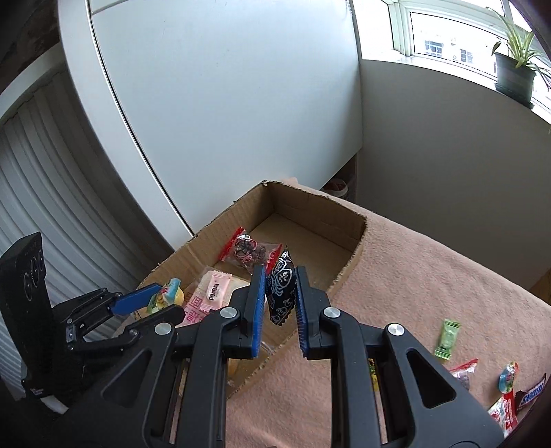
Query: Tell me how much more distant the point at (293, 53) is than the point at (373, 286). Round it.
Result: 9 centimetres
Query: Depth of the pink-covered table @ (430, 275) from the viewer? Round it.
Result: 21 centimetres
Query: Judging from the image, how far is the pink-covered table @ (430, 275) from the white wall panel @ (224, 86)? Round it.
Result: 38 centimetres
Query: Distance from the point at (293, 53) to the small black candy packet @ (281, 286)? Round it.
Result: 40 centimetres
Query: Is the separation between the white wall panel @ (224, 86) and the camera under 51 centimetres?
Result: Yes
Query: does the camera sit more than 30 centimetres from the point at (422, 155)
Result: Yes
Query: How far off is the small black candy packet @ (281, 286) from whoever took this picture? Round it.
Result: 11 centimetres
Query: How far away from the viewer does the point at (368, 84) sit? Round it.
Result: 51 centimetres
